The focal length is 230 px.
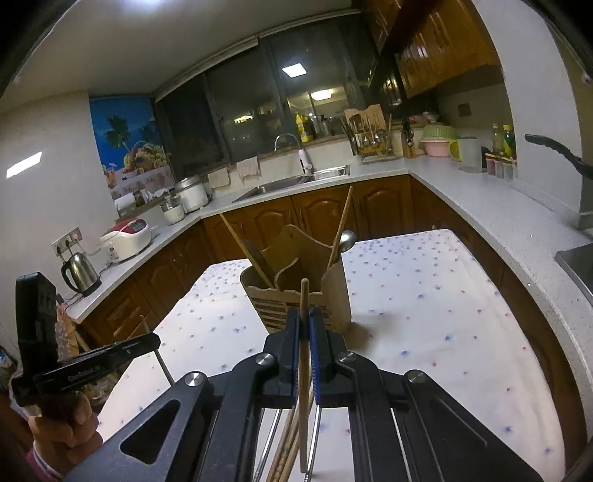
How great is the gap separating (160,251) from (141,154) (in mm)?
1275

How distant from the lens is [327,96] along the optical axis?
156.7 cm

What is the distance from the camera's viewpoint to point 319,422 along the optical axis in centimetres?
23.2

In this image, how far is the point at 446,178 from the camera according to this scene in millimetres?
788

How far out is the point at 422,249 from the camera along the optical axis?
1.645 feet

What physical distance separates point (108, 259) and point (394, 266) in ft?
5.113

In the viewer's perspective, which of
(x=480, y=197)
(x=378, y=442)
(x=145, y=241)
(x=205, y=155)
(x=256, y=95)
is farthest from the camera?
(x=205, y=155)

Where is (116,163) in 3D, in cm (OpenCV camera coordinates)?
(-160.6, -79.8, 137.9)

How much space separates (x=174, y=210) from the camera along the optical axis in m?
1.544

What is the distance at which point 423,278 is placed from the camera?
1.359ft

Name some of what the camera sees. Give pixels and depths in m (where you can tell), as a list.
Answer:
- wooden chopstick [304,296]
- kettle [79,272]
- rice cooker [125,237]: 0.997 m

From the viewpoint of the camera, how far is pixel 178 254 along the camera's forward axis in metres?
1.310

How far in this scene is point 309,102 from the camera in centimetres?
161.7

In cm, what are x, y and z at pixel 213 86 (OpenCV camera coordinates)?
(-85.5, -164.4, 165.3)

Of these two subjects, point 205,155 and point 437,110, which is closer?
point 437,110

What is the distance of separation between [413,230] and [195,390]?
1.420m

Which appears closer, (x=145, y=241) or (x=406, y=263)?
(x=406, y=263)

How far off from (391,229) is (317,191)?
501mm
